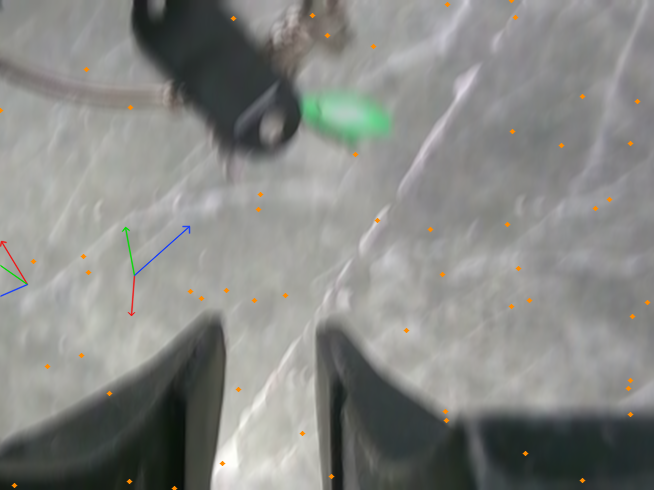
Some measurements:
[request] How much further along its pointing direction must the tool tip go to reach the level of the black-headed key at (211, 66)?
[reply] 1.7 inches forward.
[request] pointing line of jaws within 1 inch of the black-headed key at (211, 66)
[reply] no
